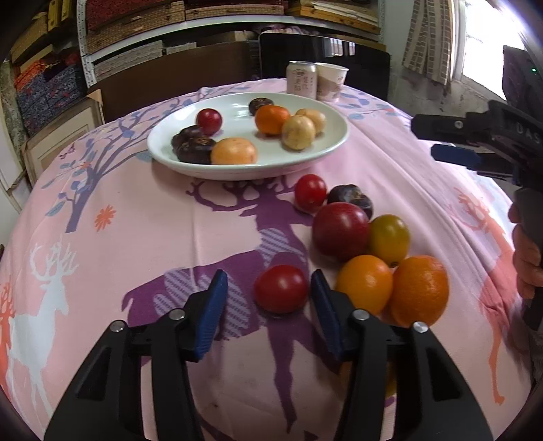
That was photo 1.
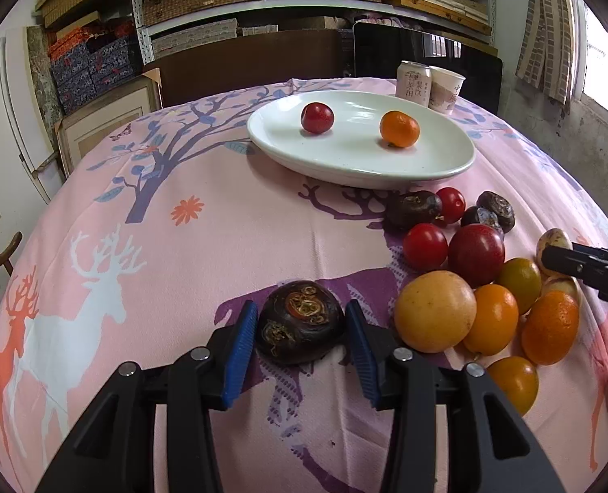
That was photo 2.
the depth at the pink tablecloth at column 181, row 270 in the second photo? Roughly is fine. Approx. 16 cm.
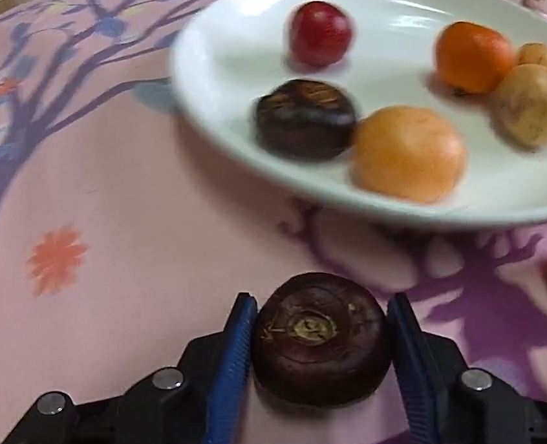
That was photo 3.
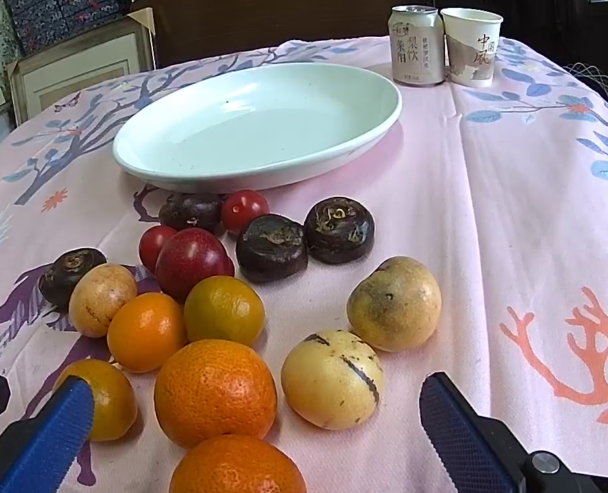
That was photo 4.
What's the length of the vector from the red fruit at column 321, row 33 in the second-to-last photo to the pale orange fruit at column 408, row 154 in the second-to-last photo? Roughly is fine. Approx. 10 cm.
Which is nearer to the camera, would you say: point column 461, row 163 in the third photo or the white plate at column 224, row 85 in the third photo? Point column 461, row 163 in the third photo.
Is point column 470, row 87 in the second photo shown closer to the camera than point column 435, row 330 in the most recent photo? No.
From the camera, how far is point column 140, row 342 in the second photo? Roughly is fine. Approx. 12 cm.
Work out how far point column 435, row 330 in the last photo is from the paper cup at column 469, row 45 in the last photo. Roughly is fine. Approx. 35 cm.
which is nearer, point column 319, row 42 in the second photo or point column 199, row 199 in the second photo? Point column 199, row 199 in the second photo.
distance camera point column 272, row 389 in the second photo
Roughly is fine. Approx. 11 cm.
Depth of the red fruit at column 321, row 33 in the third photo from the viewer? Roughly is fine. Approx. 20 cm.
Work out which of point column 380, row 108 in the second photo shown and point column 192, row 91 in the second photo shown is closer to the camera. Point column 380, row 108 in the second photo shown.
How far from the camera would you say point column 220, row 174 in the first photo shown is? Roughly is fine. Approx. 17 cm.
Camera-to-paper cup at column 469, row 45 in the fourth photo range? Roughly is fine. Approx. 38 cm.
